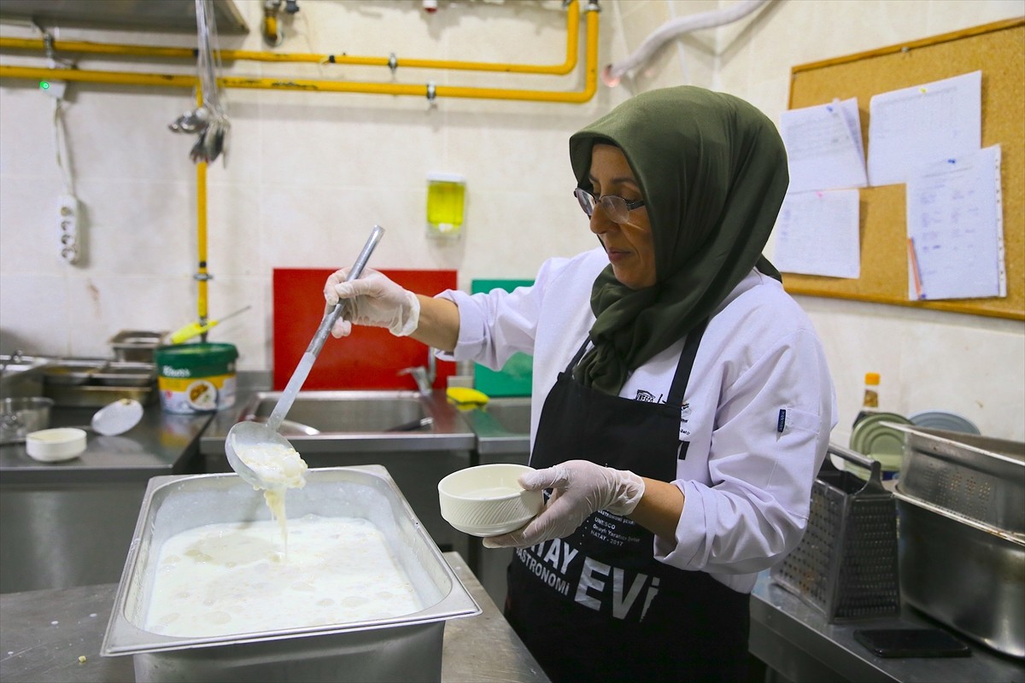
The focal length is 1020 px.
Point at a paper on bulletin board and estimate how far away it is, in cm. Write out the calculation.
Pixel: (957, 229)
Edge pixels: (952, 298), (963, 154)
Apparent size = √((963 - 952)² + (298 - 154)²) = 144 px
Actual size ≈ 24.8 cm
Distance = focal length × actual size / apparent size = 1020 × 24.8 / 144 = 175.7 cm
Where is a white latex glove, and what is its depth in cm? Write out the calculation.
Pixel: (572, 501)
Edge pixels: (483, 539), (635, 474)
Apparent size = √((635 - 483)² + (539 - 474)²) = 165 px
Actual size ≈ 19.5 cm
Distance = focal length × actual size / apparent size = 1020 × 19.5 / 165 = 120.5 cm
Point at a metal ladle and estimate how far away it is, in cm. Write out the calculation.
Pixel: (286, 399)
Edge pixels: (239, 475), (383, 227)
Apparent size = √((383 - 239)² + (475 - 227)²) = 287 px
Actual size ≈ 42.4 cm
Distance = focal length × actual size / apparent size = 1020 × 42.4 / 287 = 150.7 cm
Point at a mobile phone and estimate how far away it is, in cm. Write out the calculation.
Pixel: (911, 643)
Edge pixels: (854, 638), (970, 650)
Apparent size = √((970 - 854)² + (650 - 638)²) = 117 px
Actual size ≈ 17.1 cm
Distance = focal length × actual size / apparent size = 1020 × 17.1 / 117 = 149.1 cm
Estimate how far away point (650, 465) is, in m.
1.386
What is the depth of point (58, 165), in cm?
235.5
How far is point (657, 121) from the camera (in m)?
1.325
